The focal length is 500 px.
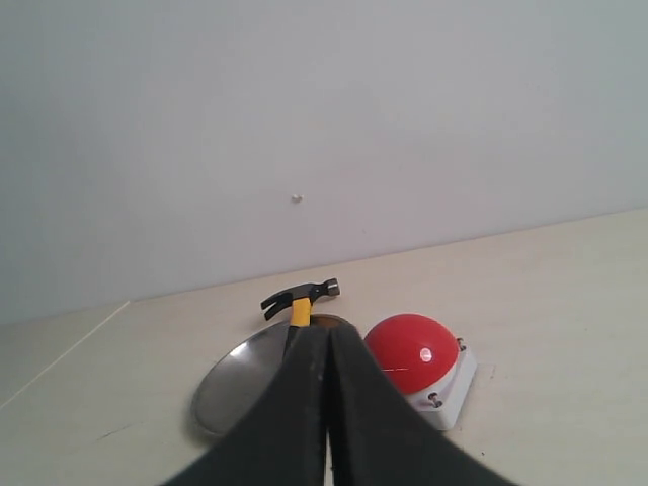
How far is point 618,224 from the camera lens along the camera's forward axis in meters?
0.574

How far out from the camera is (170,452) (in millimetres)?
526

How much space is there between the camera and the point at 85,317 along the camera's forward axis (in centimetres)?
109.6

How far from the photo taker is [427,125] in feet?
2.081

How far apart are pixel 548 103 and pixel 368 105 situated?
0.699 ft

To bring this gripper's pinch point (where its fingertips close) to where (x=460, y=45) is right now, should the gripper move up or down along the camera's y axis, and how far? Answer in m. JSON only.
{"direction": "up", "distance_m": 0.238}

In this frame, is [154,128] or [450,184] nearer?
[450,184]

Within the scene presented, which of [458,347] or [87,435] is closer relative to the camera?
[458,347]

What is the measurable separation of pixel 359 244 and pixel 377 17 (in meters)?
0.324

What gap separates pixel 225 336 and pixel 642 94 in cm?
59.6

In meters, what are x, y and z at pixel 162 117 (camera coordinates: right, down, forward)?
(-0.251, -0.166, 0.786)

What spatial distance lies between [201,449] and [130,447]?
113mm

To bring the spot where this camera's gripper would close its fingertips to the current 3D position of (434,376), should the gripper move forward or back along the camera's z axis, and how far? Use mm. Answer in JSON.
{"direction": "forward", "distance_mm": 278}

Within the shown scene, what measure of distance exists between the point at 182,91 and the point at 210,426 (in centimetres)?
47.6

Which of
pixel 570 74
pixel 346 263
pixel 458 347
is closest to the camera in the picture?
pixel 458 347

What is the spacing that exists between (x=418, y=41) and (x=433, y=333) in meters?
0.352

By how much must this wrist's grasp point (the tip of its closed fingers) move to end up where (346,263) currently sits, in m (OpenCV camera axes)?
(0.037, 0.029, 0.660)

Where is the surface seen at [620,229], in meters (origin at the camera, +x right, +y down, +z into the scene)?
(0.333, 0.006, 0.563)

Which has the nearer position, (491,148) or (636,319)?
(636,319)

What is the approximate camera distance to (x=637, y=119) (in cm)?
54.6

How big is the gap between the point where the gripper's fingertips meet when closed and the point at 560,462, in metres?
0.297

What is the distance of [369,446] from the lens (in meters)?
0.070

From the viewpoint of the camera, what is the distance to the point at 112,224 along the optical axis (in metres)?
0.954

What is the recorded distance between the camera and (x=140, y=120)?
80.6cm

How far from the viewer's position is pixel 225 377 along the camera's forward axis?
0.599 meters

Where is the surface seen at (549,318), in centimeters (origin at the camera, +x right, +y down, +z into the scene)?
(21.4, 8.9, 47.4)

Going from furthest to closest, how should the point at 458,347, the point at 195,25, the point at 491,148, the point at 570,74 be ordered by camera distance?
the point at 195,25 → the point at 491,148 → the point at 570,74 → the point at 458,347
